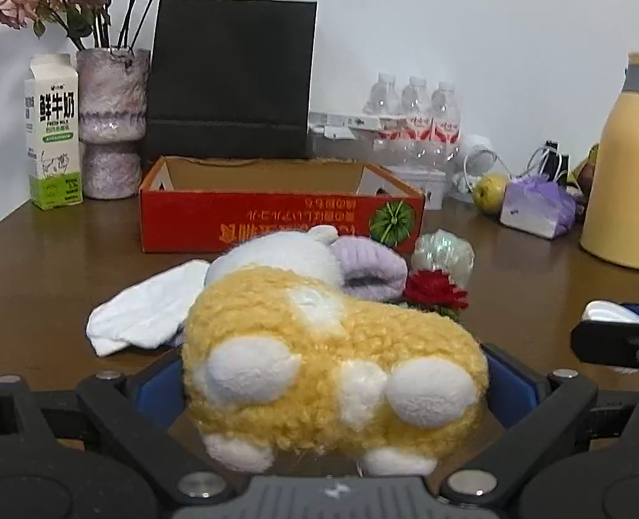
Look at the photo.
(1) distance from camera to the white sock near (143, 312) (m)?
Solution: roughly 0.328 meters
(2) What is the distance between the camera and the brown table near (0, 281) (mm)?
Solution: roughly 387 millimeters
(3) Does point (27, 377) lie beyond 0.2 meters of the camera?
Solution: yep
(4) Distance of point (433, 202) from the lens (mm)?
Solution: roughly 778 millimeters
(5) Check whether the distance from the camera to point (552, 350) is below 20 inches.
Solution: yep
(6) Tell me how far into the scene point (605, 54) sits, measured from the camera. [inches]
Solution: roughly 34.5 inches
